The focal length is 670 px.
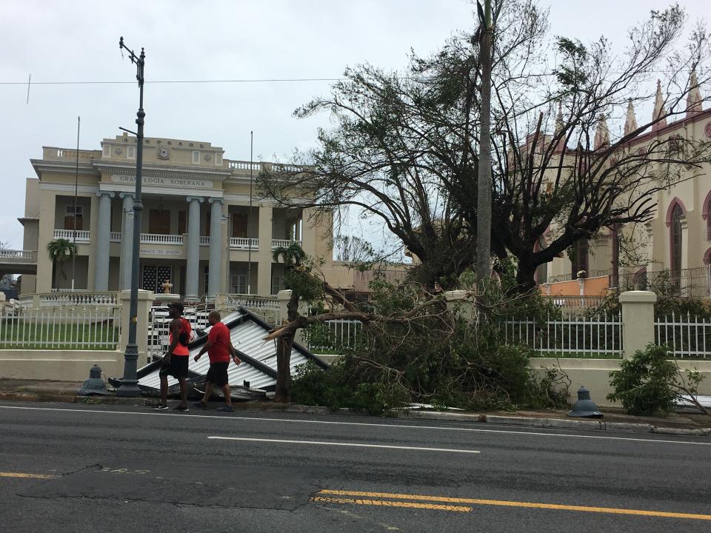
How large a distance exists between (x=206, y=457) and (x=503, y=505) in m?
3.30

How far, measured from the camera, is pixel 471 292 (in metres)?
13.9

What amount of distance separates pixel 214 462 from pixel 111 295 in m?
12.2

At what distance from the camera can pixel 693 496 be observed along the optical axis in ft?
20.4

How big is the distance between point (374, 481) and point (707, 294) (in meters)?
22.6

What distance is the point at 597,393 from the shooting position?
13492 mm

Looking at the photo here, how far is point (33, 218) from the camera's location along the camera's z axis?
5616cm

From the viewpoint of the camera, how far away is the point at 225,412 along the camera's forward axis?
1145cm

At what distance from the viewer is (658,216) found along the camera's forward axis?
34.3 metres

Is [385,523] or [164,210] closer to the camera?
[385,523]

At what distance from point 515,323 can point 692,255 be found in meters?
21.6

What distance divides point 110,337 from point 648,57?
53.0 ft

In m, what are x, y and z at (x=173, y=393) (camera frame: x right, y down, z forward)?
(-3.50, 2.45, 12.98)

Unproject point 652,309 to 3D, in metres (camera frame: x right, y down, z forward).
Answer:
(6.06, 0.88, 13.73)

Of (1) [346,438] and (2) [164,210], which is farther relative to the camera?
(2) [164,210]

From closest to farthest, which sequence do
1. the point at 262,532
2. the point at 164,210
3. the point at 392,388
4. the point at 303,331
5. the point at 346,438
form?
the point at 262,532 < the point at 346,438 < the point at 392,388 < the point at 303,331 < the point at 164,210

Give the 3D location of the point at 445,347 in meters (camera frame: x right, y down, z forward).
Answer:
(1.74, 1.57, 13.02)

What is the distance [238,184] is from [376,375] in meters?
37.6

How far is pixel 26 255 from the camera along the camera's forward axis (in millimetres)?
49250

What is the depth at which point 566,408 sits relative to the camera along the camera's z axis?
42.7 ft

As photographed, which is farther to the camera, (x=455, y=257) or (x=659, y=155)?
(x=659, y=155)

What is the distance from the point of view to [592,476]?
6.98 metres

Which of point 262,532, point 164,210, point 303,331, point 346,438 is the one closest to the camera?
point 262,532
